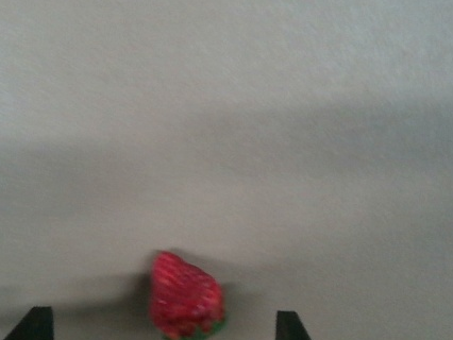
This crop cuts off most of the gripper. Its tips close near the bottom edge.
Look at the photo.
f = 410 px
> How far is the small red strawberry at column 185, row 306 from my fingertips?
16 mm from the fingertips.
